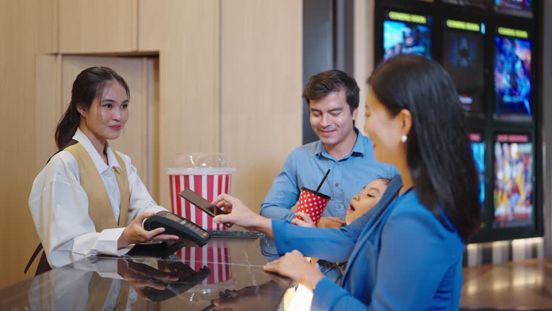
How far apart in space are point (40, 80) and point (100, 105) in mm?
2041

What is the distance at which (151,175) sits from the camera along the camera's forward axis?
414 centimetres

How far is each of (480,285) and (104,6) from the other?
375cm

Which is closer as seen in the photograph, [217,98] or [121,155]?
[121,155]

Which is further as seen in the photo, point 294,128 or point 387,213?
point 294,128

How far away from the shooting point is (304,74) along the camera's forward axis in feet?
12.3

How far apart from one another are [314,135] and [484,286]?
207 cm

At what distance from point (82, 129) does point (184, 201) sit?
0.54m

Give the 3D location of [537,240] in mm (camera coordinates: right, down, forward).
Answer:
(2416, 787, 4887)

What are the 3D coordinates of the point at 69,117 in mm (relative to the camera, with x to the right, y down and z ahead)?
(-850, -156, 2172)

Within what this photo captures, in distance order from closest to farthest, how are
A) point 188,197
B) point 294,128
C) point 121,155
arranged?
1. point 188,197
2. point 121,155
3. point 294,128

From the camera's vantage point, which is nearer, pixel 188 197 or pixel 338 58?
pixel 188 197

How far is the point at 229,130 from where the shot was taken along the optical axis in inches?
149

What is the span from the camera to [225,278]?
54.2 inches

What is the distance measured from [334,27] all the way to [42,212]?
268 centimetres

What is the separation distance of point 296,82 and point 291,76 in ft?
0.17

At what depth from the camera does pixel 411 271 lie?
106 cm

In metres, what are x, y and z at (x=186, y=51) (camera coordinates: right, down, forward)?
(-0.64, -0.75, 3.80)

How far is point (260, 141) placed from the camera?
12.4ft

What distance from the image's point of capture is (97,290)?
1.21 meters

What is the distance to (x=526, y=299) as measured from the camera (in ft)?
14.1

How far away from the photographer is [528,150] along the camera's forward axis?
15.9ft

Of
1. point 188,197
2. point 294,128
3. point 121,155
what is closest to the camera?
point 188,197
